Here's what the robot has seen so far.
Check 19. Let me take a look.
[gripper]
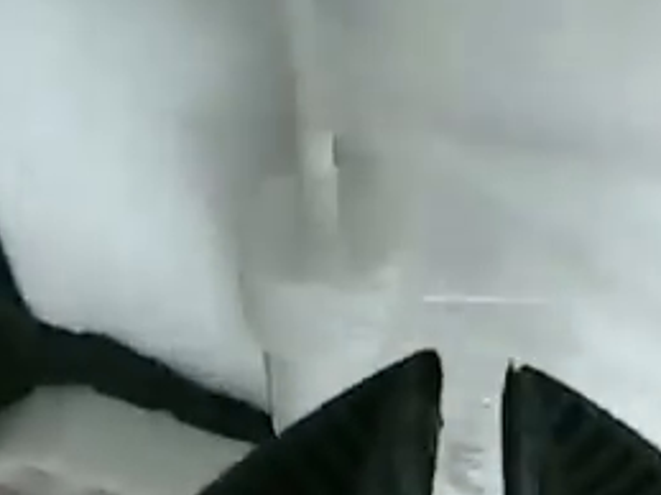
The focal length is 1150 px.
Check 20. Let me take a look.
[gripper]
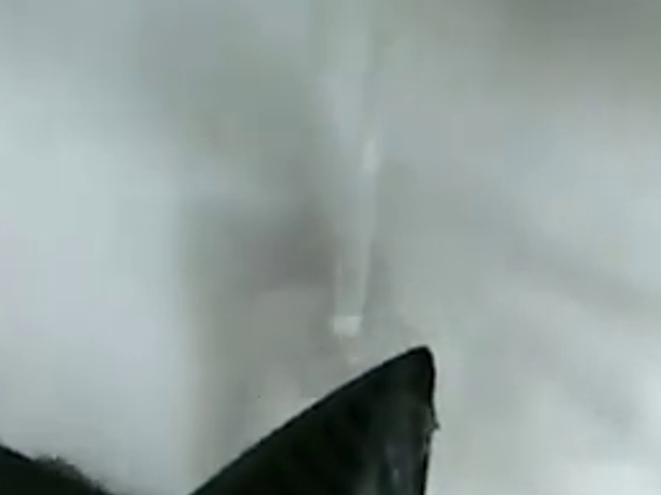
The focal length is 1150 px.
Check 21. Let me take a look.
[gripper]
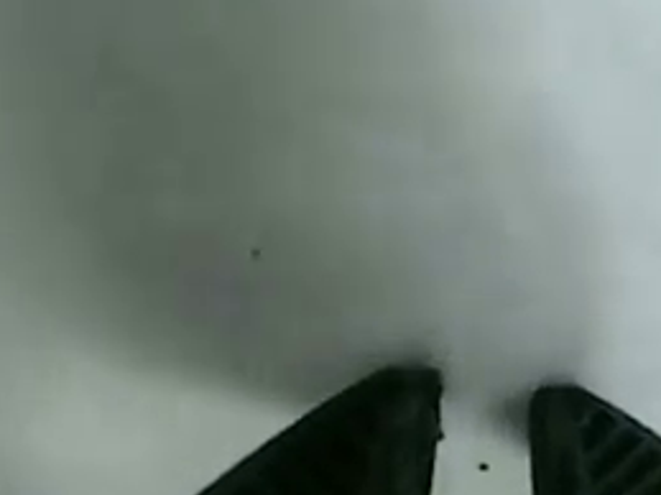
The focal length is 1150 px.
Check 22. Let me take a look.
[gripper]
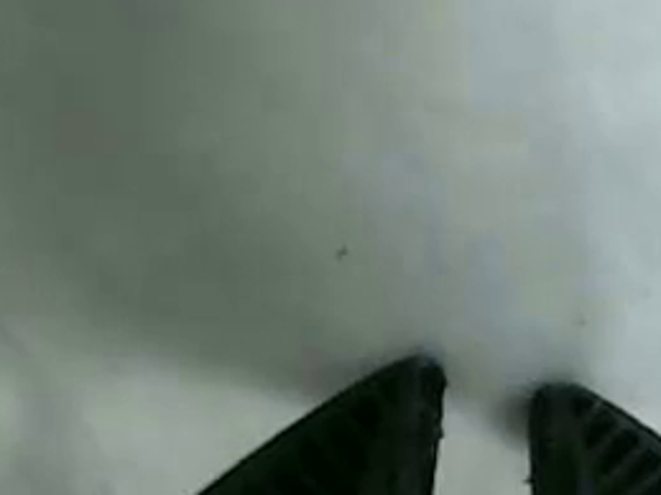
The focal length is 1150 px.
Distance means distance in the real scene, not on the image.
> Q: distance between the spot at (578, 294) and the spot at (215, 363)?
4.5 cm
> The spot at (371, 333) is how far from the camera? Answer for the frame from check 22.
13.5 cm
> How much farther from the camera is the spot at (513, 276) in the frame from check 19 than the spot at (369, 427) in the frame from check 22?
5.0 cm
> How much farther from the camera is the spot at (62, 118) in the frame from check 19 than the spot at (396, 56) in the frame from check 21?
6.2 cm
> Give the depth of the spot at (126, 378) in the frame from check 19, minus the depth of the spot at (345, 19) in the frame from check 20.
6.0 cm
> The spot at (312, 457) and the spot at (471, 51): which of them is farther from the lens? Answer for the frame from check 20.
the spot at (471, 51)
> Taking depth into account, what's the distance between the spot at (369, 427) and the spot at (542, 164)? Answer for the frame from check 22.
3.2 cm
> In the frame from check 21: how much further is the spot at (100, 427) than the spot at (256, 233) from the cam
2.2 cm
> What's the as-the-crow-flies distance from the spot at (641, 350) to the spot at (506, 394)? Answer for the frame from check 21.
1.8 cm
